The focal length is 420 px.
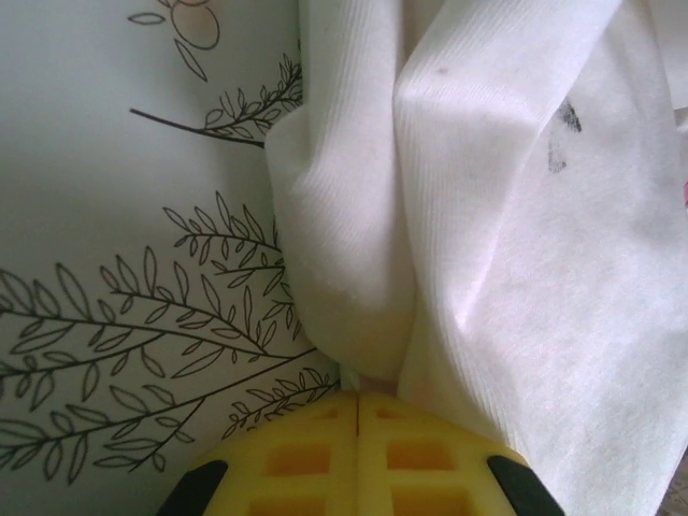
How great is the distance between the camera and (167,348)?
0.068 m

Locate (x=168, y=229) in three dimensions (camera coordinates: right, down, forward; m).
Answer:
(-0.029, -0.005, 0.067)

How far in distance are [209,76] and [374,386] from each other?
0.071 metres

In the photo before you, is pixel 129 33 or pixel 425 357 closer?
pixel 129 33

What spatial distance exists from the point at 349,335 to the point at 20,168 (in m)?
0.059

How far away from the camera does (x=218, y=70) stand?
0.240 ft

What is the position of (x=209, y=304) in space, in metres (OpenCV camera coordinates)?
(-0.024, 0.008, 0.073)

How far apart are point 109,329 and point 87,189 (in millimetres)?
20

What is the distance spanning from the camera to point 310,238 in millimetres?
73

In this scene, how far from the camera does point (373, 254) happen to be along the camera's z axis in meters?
0.077

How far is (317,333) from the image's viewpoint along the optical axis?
87mm

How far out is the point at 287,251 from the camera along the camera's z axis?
7.8 centimetres

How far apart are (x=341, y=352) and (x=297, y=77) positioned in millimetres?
58

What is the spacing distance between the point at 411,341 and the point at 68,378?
5.8 centimetres

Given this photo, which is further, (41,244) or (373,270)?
(373,270)

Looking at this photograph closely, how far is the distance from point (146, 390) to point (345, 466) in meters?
0.033

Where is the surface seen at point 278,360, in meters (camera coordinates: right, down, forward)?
(-0.014, 0.021, 0.086)

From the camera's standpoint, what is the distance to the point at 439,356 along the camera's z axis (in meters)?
0.078

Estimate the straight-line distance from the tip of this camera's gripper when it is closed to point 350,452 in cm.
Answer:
2.7

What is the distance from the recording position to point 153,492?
67 mm

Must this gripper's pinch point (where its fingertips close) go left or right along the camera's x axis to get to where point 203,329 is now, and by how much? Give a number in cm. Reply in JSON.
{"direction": "left", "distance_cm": 2.7}

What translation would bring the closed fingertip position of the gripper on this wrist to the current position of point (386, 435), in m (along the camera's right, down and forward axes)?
(0.005, -0.004, -0.022)

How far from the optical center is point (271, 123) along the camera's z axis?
0.082 meters

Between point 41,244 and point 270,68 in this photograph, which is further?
point 270,68
